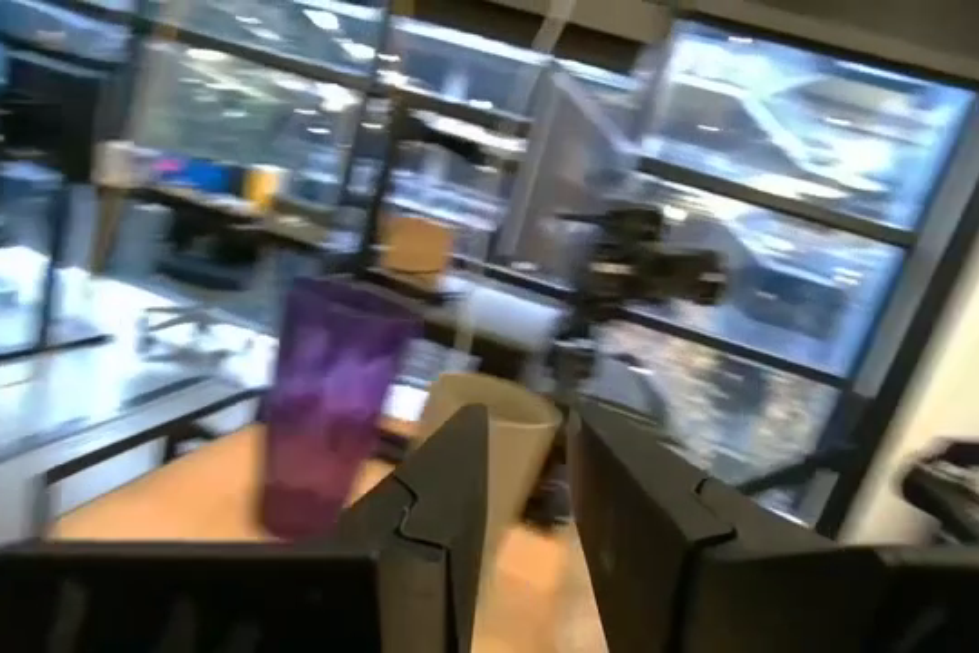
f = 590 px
Prompt: Left of the end effector or right of it, where's the tumbler?
A. left B. right
Response: A

Prompt: depth from camera for the tumbler
A. 63.8 centimetres B. 34.5 centimetres C. 118.0 centimetres
Response: B

